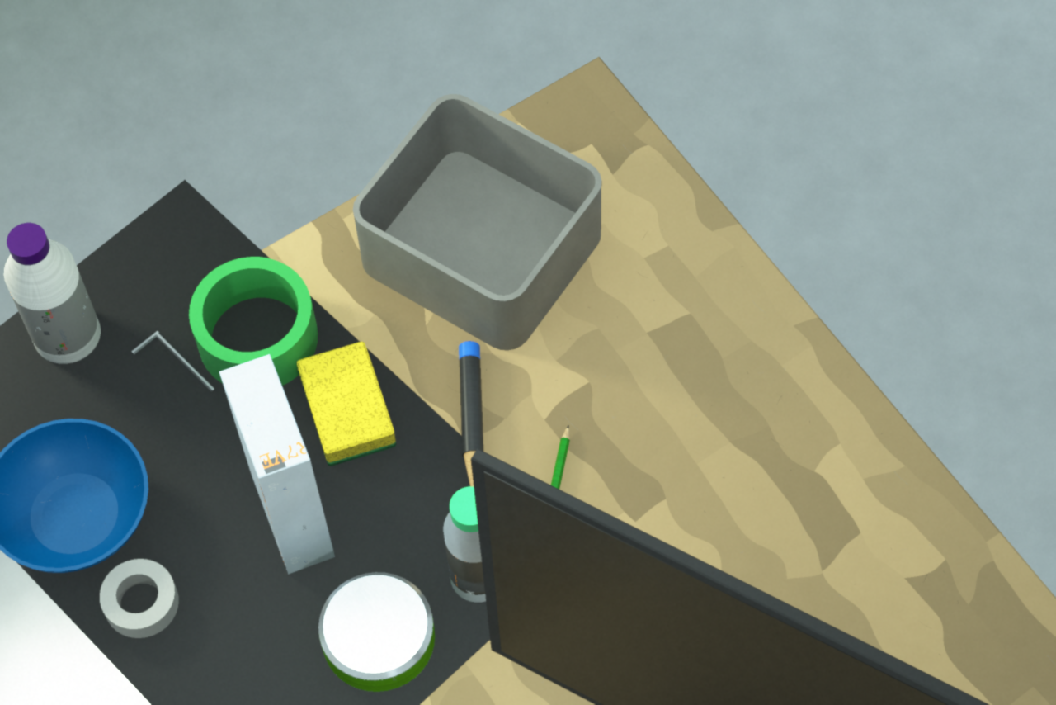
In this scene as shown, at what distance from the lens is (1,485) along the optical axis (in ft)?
5.74

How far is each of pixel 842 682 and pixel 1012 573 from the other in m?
0.45

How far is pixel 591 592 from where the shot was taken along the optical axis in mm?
1411

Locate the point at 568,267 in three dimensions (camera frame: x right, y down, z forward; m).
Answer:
(0.033, -0.068, 1.827)

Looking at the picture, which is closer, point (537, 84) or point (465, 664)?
point (465, 664)

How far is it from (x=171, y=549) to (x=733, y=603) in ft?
1.95

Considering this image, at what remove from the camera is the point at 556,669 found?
157.3cm

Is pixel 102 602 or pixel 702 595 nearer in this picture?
pixel 702 595

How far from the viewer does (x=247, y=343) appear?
1.83 meters

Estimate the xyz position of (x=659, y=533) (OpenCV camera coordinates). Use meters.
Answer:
(0.101, 0.140, 1.745)

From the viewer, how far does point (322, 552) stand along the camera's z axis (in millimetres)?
1726

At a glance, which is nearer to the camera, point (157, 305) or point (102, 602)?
point (102, 602)

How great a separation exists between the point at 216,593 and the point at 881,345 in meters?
1.04

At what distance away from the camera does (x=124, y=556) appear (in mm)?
1747

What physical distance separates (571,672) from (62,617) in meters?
0.99

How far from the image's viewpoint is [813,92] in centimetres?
268.9

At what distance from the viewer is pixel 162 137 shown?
8.796 feet
